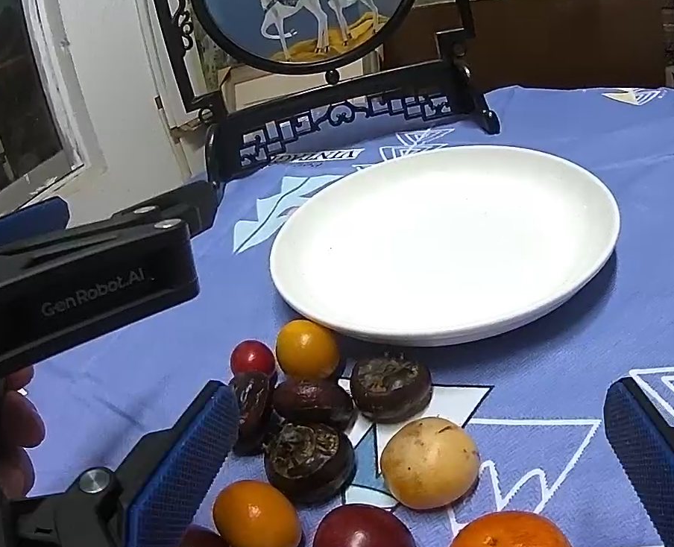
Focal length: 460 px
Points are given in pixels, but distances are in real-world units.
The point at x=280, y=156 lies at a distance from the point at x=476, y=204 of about 338 mm.
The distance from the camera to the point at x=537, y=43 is 1046 mm.
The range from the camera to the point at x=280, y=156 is 627 mm.
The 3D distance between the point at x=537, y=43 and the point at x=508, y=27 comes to 94 mm.
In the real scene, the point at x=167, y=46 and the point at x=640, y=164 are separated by 584 mm, point to point.
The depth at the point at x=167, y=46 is 528 mm.
